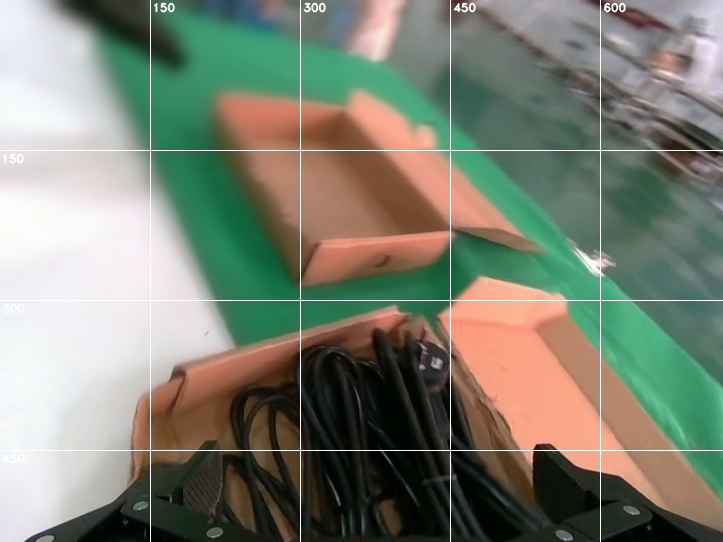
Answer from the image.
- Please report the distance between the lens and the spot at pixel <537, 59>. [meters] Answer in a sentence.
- The camera is 5.04 m from the spot at pixel <537, 59>.
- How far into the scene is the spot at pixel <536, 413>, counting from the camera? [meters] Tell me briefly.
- Around 0.37 m.
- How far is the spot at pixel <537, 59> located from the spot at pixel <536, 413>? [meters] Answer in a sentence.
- That's roughly 5.64 m.
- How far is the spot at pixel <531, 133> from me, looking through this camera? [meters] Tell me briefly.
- Roughly 3.31 m from the viewpoint.
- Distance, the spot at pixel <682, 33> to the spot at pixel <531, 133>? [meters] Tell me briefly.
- About 2.15 m.
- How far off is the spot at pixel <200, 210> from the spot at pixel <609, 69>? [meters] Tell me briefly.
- Roughly 5.18 m.
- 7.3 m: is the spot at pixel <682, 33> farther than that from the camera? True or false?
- False
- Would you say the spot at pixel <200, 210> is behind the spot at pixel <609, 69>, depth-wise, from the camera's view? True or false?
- False
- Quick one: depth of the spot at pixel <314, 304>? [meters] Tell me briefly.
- 0.39 m or so.
